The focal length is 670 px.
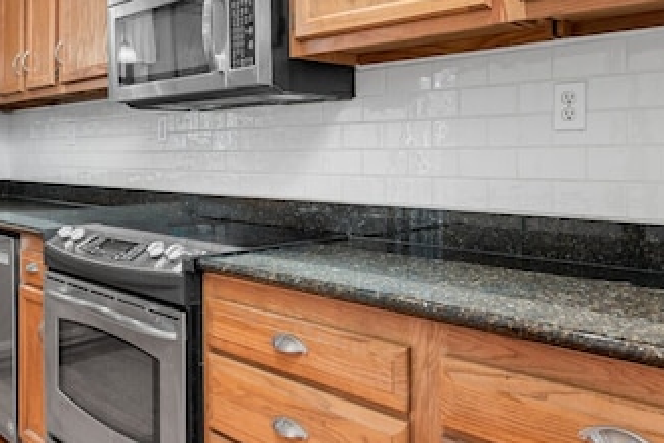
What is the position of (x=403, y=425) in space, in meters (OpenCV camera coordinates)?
(0.13, 0.38, 1.34)

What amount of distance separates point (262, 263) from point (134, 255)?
43 cm

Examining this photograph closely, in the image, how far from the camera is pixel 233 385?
163cm

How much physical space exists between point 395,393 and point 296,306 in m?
0.28

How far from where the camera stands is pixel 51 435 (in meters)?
2.17

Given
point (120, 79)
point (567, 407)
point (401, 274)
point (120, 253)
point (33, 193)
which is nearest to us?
point (567, 407)

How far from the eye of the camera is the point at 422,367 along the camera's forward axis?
1303 mm

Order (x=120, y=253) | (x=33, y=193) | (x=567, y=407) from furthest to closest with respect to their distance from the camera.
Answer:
(x=33, y=193) > (x=120, y=253) > (x=567, y=407)

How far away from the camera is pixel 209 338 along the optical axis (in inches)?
66.2

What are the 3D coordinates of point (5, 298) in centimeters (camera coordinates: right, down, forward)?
(-128, 31, 247)

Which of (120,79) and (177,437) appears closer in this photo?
(177,437)

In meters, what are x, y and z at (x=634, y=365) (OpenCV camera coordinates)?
(0.42, 0.20, 1.06)

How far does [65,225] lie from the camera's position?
2244 mm

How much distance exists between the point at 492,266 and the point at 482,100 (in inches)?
18.7

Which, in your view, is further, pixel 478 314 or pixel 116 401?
pixel 116 401

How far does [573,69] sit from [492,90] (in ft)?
0.69

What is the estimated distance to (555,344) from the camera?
1120 mm

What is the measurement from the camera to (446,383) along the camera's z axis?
4.18ft

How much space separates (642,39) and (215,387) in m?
1.28

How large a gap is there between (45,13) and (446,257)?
2.19 metres

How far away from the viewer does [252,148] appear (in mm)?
2452

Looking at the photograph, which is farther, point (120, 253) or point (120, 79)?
point (120, 79)

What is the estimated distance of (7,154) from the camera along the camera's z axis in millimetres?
3844
